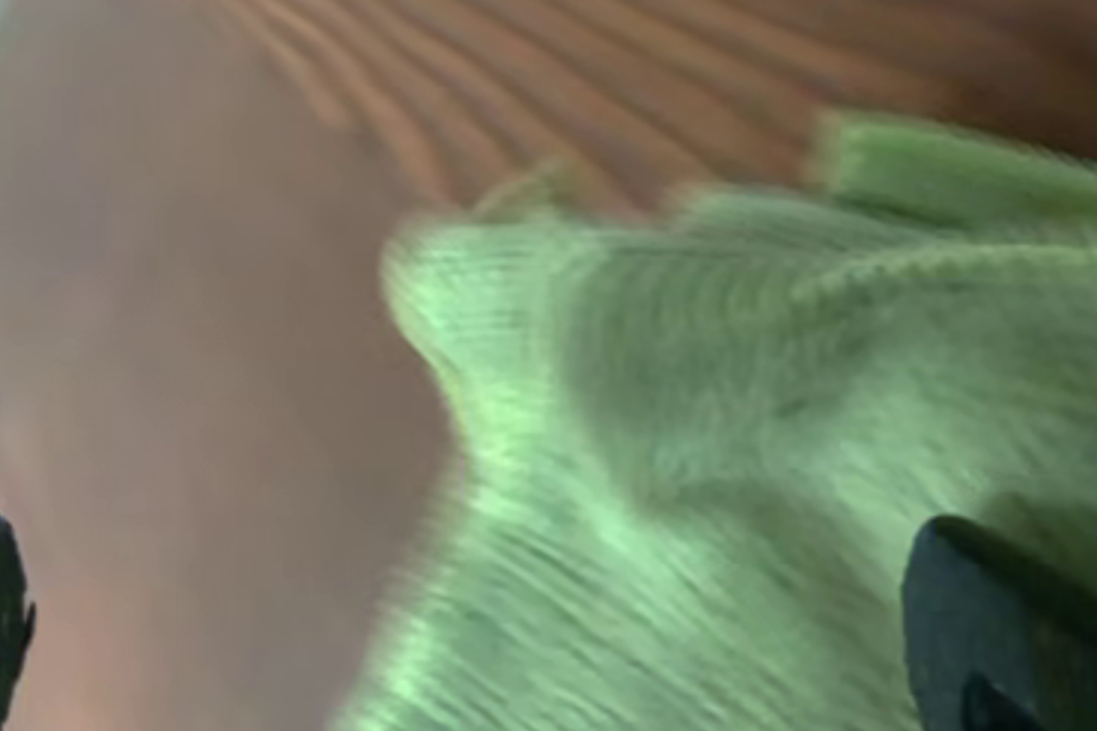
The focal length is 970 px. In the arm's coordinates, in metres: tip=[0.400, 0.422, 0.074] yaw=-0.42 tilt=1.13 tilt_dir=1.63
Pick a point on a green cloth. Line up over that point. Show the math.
Green cloth: at (1059, 347)
Going straight down, the gripper lands at: (733, 638)
Gap right in the image ≈ 0.048 m
Gap up in the image ≈ 0.025 m
Image right, in the arm's axes = (cos(yaw), sin(yaw)) = (cos(-0.42), sin(-0.42)) = (0.913, -0.408)
Image up, in the arm's axes = (-sin(yaw), cos(yaw)) = (0.408, 0.913)
Move = gap right · image right + gap up · image up = 0.048 · (0.913, -0.408) + 0.025 · (0.408, 0.913) = (0.054, 0.003) m
Target = tip + move = (0.400, 0.422) + (0.054, 0.003) = (0.454, 0.425) m
Distance to move = √(0.054² + 0.003²) = 0.054 m
Lined up already (within 0.02 m)? 0.054 ≥ 0.02, so no
